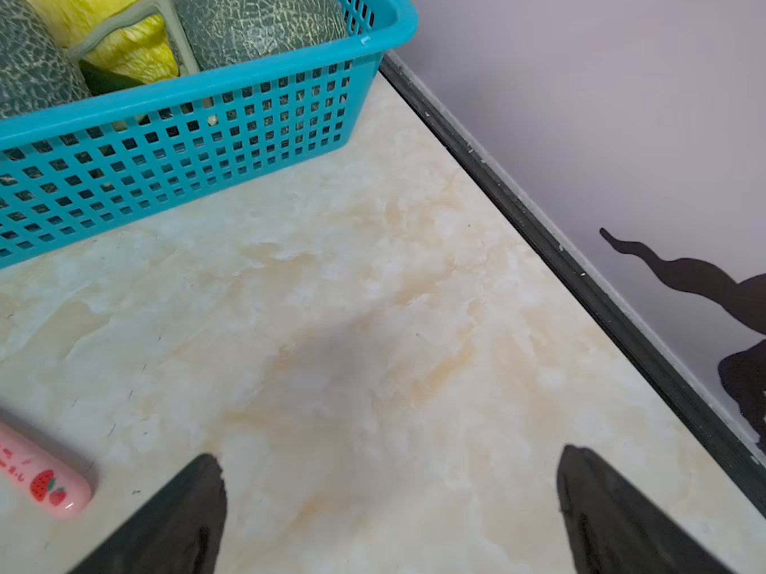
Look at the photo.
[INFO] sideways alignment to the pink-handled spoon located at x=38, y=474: left by 6in
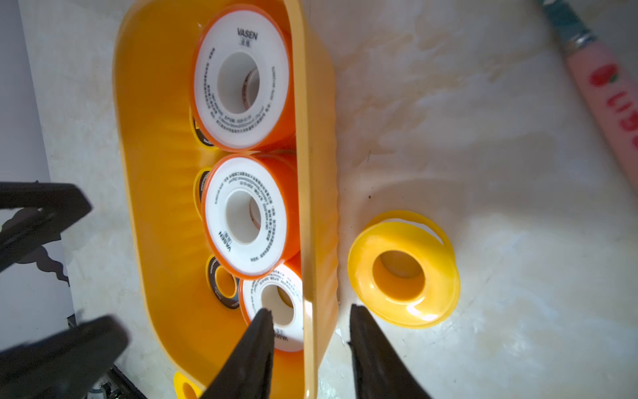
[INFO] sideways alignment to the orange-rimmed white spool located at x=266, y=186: left by 1in
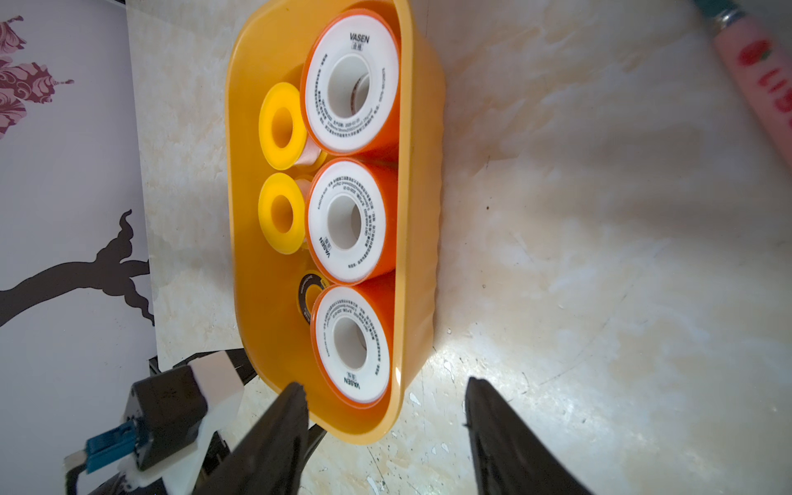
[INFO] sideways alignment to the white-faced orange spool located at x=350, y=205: left by 1in
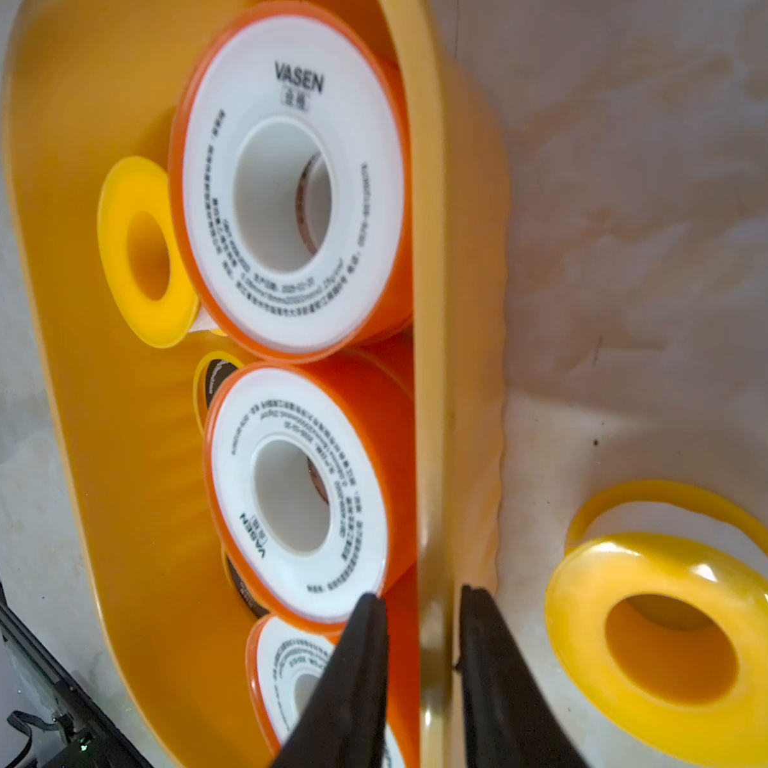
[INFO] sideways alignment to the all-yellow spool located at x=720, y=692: right by 3in
